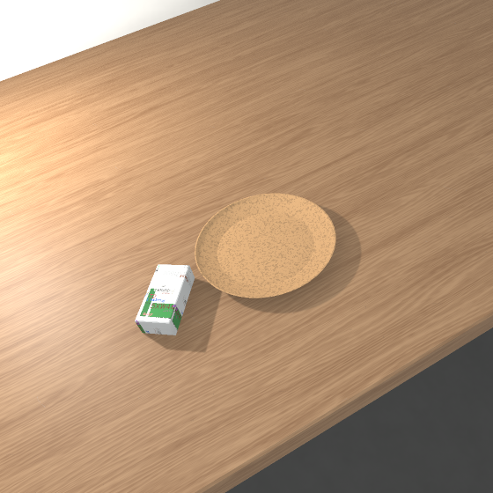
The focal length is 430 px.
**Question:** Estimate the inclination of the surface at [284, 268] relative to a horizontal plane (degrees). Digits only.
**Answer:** 0

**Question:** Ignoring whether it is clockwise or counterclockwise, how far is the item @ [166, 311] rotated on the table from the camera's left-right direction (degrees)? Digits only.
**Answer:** 79

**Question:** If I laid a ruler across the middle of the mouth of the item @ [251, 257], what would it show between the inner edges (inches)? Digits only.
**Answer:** 6

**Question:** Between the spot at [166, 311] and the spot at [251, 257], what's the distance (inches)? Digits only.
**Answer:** 4

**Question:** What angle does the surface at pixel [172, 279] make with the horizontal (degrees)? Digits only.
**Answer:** 0

